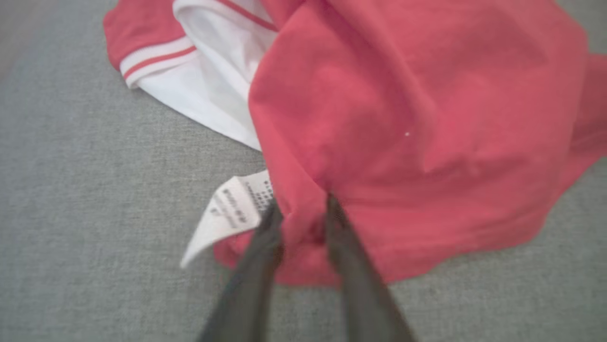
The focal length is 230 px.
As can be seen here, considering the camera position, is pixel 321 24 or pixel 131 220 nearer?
pixel 321 24

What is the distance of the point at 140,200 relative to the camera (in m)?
0.102

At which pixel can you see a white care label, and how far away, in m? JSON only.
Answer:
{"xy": [232, 214], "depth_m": 0.094}

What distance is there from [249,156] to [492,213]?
0.104 m

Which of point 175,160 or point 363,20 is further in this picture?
point 175,160

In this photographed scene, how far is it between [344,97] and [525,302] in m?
0.110

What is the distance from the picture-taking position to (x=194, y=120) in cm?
11.2

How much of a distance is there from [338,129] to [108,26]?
14.4 cm

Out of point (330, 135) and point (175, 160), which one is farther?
point (175, 160)

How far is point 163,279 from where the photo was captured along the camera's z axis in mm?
91

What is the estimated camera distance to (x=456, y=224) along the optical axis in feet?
0.296

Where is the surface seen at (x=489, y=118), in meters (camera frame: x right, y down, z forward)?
(0.072, -0.024, 0.088)

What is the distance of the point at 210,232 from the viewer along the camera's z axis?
0.295 ft

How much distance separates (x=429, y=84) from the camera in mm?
86

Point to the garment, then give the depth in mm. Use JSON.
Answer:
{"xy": [403, 118], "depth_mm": 84}

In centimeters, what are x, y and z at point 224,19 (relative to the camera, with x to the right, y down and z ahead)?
(-3.1, -6.2, 8.8)

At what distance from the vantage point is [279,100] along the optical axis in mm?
82

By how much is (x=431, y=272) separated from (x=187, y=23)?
0.142 meters

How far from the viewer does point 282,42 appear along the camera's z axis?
0.247 ft
